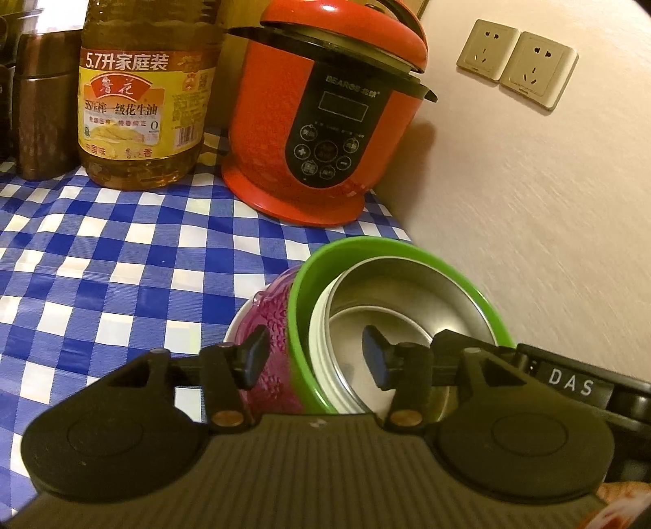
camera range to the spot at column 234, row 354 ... 0.096 m
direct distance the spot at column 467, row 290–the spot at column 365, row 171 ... 0.180 m
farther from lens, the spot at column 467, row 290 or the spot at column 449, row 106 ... the spot at column 449, row 106
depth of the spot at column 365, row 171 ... 0.318 m
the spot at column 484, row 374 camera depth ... 0.080 m
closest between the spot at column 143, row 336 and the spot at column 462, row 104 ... the spot at column 143, row 336
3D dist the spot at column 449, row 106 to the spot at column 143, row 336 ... 0.444 m
